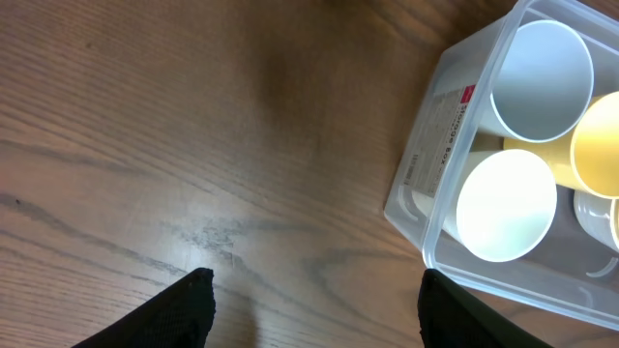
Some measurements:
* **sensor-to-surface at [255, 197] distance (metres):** 0.267
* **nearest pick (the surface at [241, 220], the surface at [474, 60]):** surface at [474, 60]
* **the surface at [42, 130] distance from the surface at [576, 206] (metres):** 0.476
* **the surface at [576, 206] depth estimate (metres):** 0.309
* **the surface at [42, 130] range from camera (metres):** 0.232
